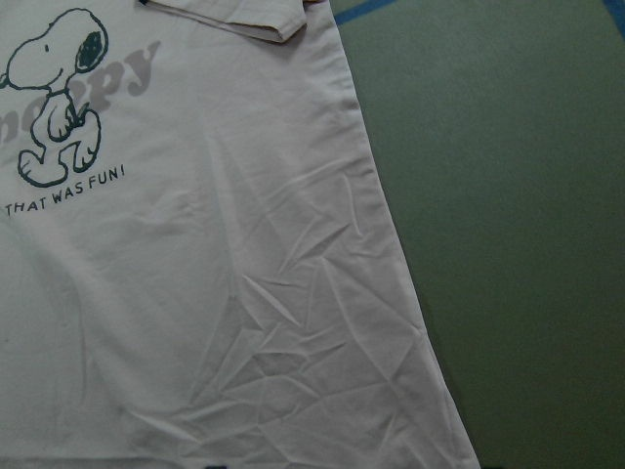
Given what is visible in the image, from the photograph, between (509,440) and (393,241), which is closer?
(509,440)

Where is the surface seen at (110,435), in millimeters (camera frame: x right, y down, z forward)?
(-138, 137, 306)

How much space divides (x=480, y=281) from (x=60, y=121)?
359mm

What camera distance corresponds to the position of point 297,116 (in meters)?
0.323

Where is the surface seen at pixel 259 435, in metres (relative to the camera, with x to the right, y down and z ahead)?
(-0.034, 0.125, 0.279)

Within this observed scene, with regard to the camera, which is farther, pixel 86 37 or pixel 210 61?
pixel 86 37

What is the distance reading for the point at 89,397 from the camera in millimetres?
317

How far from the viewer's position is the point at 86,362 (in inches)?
12.77

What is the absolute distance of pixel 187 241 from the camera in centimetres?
32.5

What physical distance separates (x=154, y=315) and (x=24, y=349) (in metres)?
0.115

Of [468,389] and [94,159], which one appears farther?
[94,159]

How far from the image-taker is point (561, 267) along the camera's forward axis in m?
0.253

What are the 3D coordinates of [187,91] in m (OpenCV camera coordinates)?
(-0.099, -0.112, 0.356)

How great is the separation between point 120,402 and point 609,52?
0.387 m

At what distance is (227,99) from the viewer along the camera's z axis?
34.4cm

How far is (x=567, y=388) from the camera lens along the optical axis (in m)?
0.239

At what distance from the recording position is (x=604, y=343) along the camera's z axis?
0.784ft

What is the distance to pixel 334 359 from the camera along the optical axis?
0.277m

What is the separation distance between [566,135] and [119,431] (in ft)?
1.125

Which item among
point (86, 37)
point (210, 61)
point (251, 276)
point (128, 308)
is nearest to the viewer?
point (251, 276)

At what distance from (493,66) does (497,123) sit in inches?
1.57

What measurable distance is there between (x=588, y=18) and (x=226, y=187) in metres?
0.260

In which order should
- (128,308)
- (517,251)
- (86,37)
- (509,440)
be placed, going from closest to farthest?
1. (509,440)
2. (517,251)
3. (128,308)
4. (86,37)
